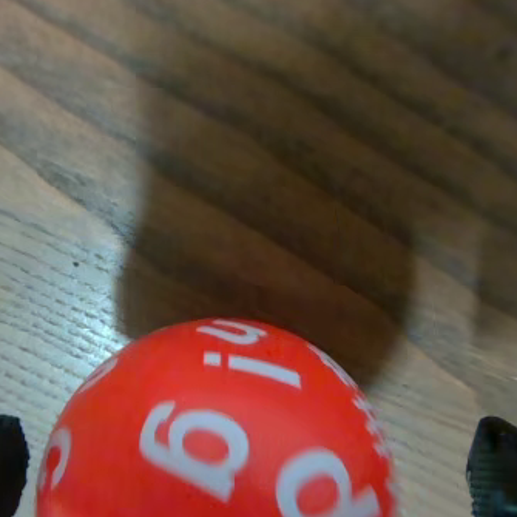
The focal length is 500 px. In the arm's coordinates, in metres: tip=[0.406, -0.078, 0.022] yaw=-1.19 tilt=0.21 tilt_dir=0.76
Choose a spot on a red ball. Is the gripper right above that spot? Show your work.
Red ball: pixel (219, 443)
Where the gripper would land: (244, 372)
Gap right in the picture ≈ 0.000 m
Gap up in the picture ≈ 0.015 m, ignoring height (the point only appears below the landing spot because of the viewpoint)
Picture right, in the arm's axes = (cos(yaw), sin(yaw)) = (cos(-1.19), sin(-1.19)) = (0.372, -0.928)
Picture up, in the arm's axes = (-sin(yaw), cos(yaw)) = (0.928, 0.372)
Move = gap right × picture right + gap up × picture up = 0.000 × (0.372, -0.928) + 0.015 × (0.928, 0.372) = (0.014, 0.006) m
Target = tip + move = (0.406, -0.078) + (0.014, 0.006) = (0.420, -0.072) m
Distance to move = √(0.014² + 0.006²) = 0.015 m
Lined up (within 0.02 m)? 0.015 < 0.02, so yes
